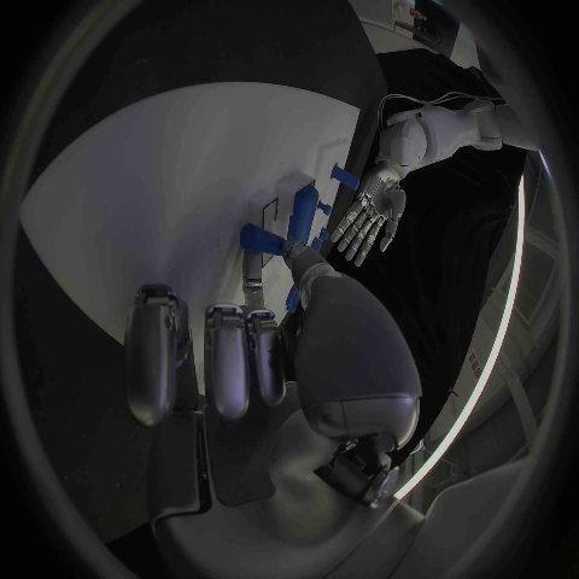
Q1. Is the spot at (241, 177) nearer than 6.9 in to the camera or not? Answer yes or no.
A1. yes

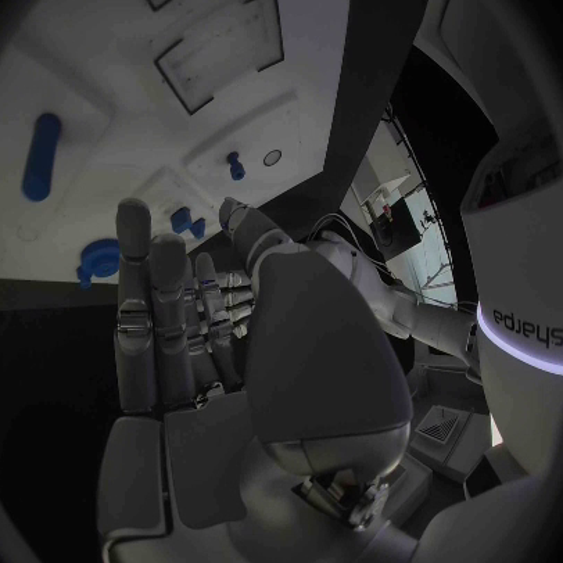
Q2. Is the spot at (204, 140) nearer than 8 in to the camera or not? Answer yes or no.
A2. yes

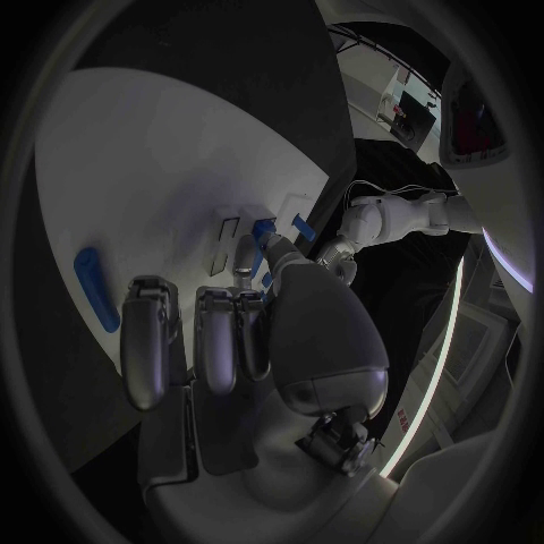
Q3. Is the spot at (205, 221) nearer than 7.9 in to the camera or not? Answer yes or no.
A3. yes

